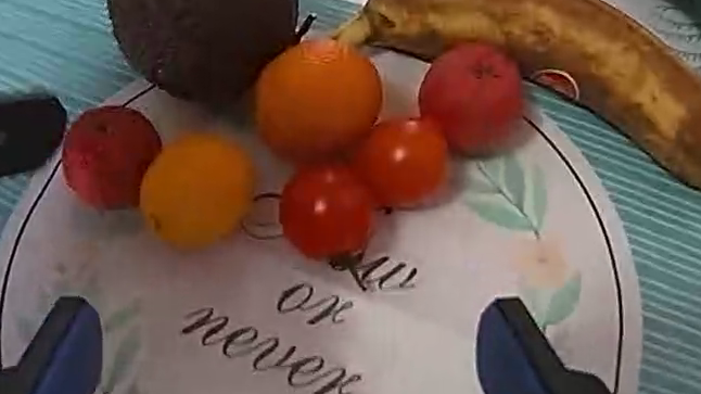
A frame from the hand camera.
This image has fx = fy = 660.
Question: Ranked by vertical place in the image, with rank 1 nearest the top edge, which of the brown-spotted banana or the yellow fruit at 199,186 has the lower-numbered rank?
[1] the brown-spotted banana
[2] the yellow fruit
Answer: [1]

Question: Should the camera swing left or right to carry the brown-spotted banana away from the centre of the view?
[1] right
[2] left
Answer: [2]

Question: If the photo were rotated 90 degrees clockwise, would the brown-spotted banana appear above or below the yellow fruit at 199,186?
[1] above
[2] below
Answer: [2]

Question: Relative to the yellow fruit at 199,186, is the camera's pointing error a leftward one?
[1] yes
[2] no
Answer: [2]

